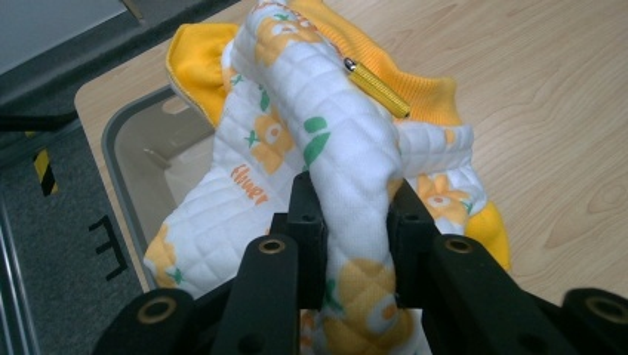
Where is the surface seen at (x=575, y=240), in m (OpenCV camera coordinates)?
(0.242, 0.058, 0.295)

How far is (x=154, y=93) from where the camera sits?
29.5cm

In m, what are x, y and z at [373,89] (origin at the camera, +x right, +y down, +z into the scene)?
(0.026, -0.039, 0.142)

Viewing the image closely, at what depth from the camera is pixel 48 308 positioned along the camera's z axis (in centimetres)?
92.4

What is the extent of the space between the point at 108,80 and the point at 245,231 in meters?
0.422

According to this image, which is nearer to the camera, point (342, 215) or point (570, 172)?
point (342, 215)

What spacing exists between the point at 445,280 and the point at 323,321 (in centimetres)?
3.4

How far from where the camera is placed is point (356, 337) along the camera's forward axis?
79 mm

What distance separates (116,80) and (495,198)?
18.80 inches

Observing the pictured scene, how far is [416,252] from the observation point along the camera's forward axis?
0.256 ft

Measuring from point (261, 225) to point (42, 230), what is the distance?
123.2 centimetres

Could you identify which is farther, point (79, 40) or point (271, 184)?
point (79, 40)

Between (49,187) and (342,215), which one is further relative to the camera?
(49,187)

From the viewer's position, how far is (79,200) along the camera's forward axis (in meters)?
1.026

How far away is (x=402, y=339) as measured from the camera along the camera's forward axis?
82mm

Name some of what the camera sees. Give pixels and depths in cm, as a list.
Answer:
- quilted garment (326, 148): 8.6 cm

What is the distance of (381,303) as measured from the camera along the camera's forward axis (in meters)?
0.078

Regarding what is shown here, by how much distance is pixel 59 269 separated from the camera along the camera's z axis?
37.68 inches
